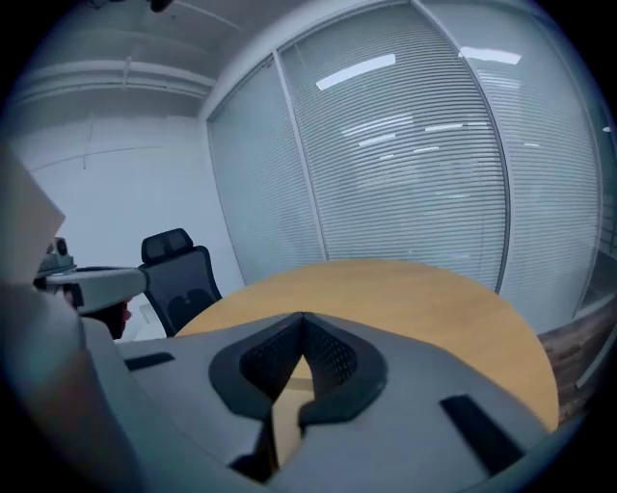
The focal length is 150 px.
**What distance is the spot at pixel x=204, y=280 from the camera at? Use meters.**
0.878

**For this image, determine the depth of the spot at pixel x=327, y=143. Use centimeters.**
75.0

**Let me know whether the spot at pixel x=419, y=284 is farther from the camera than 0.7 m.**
no

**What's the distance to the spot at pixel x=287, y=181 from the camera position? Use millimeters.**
956

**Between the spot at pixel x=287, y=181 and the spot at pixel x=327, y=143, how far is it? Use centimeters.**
36.0

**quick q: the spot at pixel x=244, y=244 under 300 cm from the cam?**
yes

